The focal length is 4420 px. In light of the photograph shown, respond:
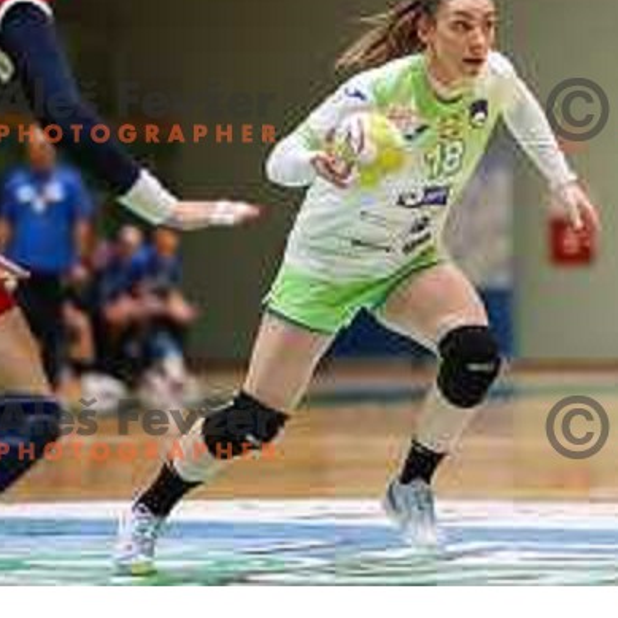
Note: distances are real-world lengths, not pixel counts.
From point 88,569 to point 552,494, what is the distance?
5123 mm

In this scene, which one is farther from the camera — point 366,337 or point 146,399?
point 366,337

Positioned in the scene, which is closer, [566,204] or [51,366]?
[566,204]

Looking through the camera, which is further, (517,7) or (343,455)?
(517,7)

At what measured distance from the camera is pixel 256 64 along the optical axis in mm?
47349

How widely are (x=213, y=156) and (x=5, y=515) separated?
29.9 m

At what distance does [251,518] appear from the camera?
646 inches

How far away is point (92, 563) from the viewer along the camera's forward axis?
13.9 m

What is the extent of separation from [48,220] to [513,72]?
43.5 feet

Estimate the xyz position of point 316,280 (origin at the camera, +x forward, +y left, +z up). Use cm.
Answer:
(1363, -2, 9)

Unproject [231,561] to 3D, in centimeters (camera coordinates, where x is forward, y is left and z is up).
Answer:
(1386, 24, -79)

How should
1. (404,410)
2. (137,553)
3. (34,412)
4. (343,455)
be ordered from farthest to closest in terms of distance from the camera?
(404,410), (343,455), (137,553), (34,412)

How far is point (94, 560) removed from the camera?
14.1 metres

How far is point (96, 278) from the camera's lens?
34137mm

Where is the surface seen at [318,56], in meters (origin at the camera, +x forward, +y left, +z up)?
(47.44, -0.10, 2.71)

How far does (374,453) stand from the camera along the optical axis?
75.6ft

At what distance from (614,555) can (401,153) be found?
1.59 metres

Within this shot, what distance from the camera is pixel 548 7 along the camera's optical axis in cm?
4803

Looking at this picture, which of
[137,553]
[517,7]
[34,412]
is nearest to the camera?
[34,412]

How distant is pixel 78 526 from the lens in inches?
633

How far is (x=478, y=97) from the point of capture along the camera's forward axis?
1375 cm

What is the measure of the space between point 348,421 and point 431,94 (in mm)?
15331

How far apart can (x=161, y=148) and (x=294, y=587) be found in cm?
3357
